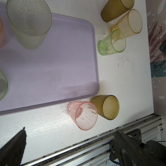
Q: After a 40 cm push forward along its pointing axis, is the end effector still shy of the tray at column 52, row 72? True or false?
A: False
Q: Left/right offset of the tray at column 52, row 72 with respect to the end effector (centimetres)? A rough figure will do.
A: left 5
